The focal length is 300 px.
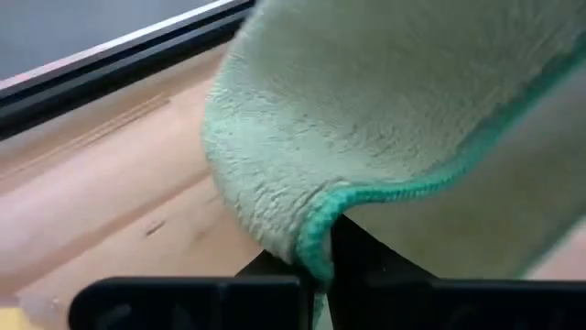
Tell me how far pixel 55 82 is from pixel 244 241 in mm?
160

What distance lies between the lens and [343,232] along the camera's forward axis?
7.9 centimetres

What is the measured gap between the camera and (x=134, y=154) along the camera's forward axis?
0.198 metres

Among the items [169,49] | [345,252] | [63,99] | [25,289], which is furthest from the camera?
[169,49]

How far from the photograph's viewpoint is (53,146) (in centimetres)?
18.9

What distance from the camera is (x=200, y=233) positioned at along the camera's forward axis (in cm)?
19.0

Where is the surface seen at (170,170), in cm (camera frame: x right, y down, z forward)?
(-8.4, 0.2, 20.0)

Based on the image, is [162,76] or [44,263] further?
[162,76]

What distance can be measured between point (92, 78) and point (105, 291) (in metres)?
0.211

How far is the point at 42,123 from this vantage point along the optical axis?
19.1 centimetres

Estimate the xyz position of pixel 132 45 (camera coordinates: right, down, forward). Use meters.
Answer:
(-0.116, -0.087, 0.209)

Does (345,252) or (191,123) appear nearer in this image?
(345,252)

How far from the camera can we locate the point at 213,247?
0.620ft

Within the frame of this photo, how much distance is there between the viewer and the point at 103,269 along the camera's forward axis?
173 millimetres

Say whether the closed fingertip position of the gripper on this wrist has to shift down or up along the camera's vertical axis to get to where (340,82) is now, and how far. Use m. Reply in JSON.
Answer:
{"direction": "up", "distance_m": 0.053}

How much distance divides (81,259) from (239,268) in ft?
0.301

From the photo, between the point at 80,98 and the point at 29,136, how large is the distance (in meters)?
0.038

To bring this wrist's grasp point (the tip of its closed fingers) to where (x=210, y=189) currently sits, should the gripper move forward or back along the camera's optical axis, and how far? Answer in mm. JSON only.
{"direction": "forward", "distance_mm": 91}

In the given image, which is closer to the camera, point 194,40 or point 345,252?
point 345,252

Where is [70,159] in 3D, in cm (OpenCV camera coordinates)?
(-14.5, -0.5, 18.9)

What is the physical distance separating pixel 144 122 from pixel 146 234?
3.06 inches

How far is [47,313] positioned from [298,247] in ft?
0.575

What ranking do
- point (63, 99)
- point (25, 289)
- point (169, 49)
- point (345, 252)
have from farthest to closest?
point (169, 49) → point (63, 99) → point (25, 289) → point (345, 252)

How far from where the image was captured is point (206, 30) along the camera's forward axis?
227mm

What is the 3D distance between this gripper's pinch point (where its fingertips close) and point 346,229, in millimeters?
29

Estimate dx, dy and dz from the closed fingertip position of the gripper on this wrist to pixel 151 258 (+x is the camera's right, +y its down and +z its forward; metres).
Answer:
(-0.098, 0.036, 0.070)

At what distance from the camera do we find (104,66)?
20.1 centimetres
